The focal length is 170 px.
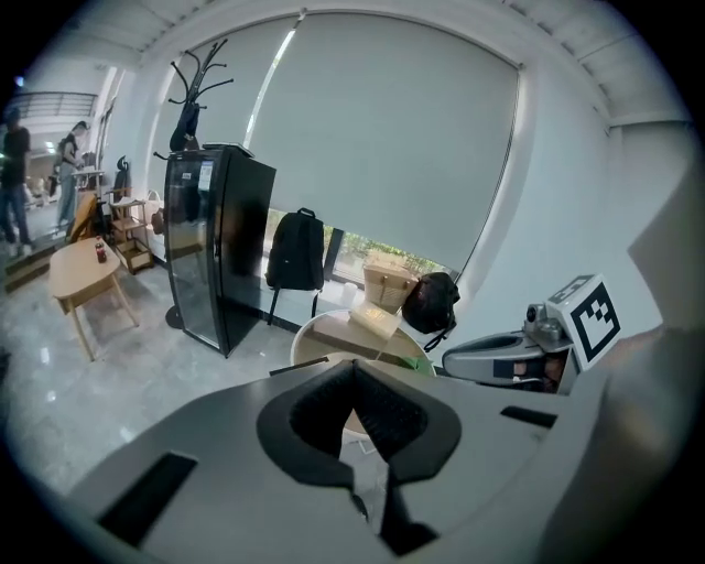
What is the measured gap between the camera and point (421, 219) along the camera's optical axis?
1063 mm

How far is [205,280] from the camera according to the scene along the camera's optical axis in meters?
0.660

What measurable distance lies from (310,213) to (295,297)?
1.933ft

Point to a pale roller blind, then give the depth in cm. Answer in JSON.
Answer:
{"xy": [387, 142], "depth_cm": 90.2}

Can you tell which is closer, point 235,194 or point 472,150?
point 235,194

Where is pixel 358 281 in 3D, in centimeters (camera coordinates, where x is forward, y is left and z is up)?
(138.0, -5.7, -1.4)

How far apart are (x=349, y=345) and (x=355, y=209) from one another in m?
0.862

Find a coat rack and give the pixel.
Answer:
[194, 88]

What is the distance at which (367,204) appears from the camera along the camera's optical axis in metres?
1.070

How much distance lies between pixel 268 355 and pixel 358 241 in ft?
3.525

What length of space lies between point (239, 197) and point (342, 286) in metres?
0.926

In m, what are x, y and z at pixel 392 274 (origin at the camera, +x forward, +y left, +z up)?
(1.064, -0.266, 0.032)

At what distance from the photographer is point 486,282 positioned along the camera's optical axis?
89.5 cm

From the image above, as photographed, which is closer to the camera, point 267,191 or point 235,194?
point 235,194

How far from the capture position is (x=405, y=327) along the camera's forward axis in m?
1.120

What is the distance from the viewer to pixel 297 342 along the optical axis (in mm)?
640

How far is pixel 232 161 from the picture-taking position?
1.648 feet

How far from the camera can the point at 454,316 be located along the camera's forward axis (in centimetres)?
109.3
